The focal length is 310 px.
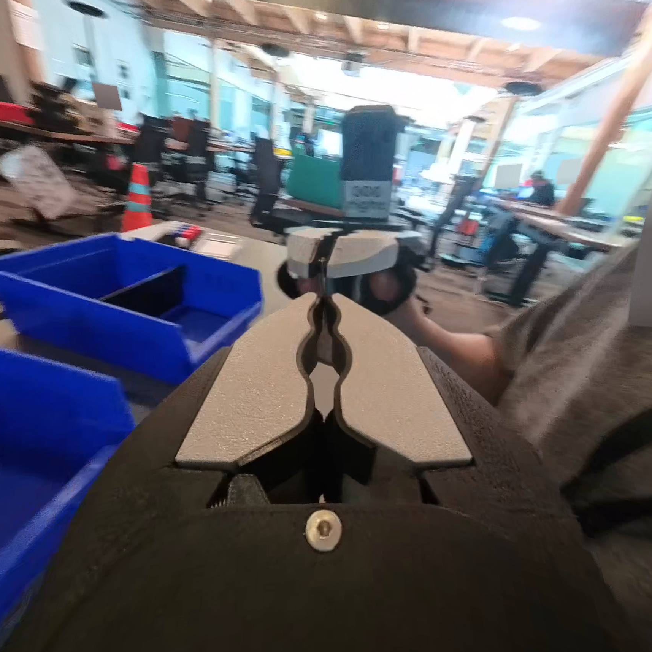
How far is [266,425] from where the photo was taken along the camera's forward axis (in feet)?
0.234

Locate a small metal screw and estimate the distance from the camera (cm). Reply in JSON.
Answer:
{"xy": [322, 260], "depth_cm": 13.5}

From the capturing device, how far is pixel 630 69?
3.038 metres

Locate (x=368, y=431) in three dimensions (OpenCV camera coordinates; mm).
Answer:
(9, 24, 70)

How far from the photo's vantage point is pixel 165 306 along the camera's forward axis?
51.8cm

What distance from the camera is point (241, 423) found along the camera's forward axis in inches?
2.84

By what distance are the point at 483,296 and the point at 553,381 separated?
10.476 ft

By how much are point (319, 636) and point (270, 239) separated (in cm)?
361.3

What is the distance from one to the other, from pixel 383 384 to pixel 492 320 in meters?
2.935

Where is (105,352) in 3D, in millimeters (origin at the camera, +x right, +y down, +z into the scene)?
(-286, 33, 395)

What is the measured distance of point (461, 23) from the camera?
3315 mm

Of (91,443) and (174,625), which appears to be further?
(91,443)

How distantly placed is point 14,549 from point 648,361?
42.9 centimetres

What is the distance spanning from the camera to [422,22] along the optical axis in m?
3.408

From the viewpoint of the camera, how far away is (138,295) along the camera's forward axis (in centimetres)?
44.6

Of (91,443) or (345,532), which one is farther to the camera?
(91,443)

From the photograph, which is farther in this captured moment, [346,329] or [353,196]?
[353,196]

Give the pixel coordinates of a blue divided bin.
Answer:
(119, 290)

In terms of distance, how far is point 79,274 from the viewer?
49.5cm
